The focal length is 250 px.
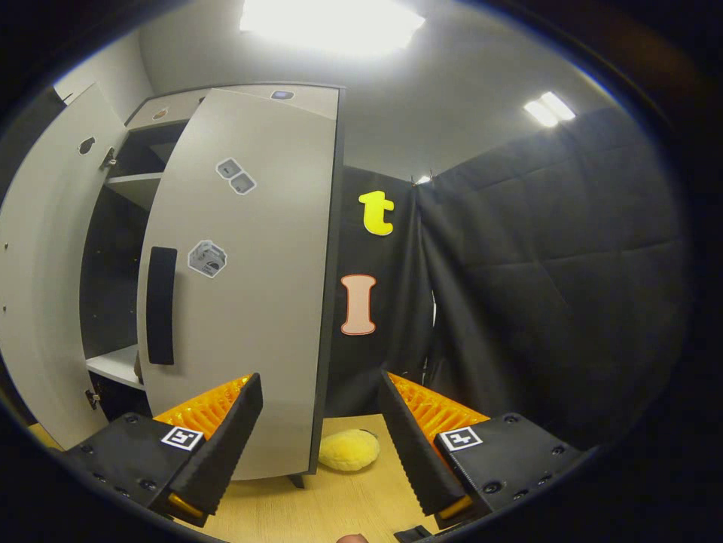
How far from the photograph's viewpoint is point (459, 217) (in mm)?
995

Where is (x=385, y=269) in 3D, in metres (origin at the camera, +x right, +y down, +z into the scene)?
(0.122, -0.011, 1.186)

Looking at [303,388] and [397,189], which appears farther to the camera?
[397,189]

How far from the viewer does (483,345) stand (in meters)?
0.814

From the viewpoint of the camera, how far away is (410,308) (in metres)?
1.149

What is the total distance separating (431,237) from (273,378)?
41.62 inches

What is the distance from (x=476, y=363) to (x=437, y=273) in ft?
1.626

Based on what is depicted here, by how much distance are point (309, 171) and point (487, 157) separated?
878mm

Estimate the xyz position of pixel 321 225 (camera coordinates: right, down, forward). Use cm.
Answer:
(-5.7, -7.8, 34.6)

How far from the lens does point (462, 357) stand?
0.884 m

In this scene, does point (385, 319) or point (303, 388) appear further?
point (385, 319)

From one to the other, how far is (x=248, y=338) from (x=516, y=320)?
0.823m

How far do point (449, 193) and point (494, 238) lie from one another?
365 mm

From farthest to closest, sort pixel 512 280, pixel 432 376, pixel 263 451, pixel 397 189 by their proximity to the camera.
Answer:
pixel 397 189
pixel 432 376
pixel 512 280
pixel 263 451

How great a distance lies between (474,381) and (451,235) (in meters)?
0.711

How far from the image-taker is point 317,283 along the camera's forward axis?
0.336m

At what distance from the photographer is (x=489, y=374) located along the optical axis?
75.1 centimetres

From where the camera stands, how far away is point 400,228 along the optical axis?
1250mm

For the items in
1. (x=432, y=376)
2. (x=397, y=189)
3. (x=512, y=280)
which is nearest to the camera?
(x=512, y=280)

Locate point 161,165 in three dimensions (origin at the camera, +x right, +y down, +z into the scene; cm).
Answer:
(-53.1, -34.7, 42.8)

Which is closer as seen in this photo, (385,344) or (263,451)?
(263,451)

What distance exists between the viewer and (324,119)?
371 mm

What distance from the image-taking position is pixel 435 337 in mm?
1077
